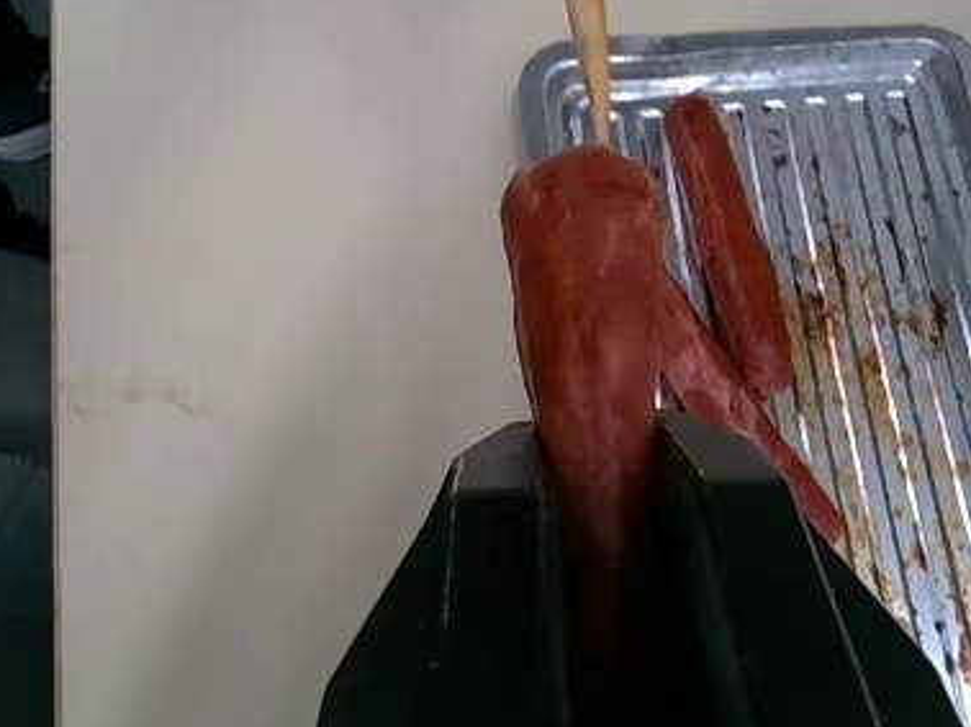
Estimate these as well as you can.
Prompt: How wide is the sausage @ <735, 265>, so I know how far to open the claw, in millimetres? Reply in plain English.
Response: A gripper closing on the sausage @ <735, 265> needs an opening of about 17 mm.

